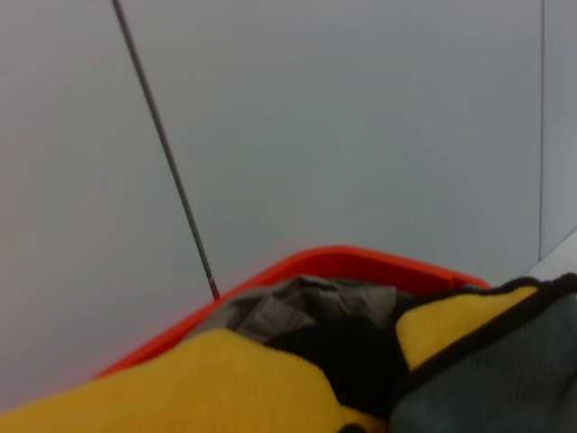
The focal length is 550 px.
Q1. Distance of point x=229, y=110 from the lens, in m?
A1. Point x=229, y=110 sits about 0.456 meters away.

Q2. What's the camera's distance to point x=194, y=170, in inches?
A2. Point x=194, y=170 sits about 17.9 inches away.

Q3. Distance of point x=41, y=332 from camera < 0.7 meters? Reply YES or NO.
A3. YES

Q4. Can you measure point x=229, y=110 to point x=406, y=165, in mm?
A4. roughly 229 millimeters

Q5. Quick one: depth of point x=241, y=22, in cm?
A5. It's about 43.9 centimeters away.

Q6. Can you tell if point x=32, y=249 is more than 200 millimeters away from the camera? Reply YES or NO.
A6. YES

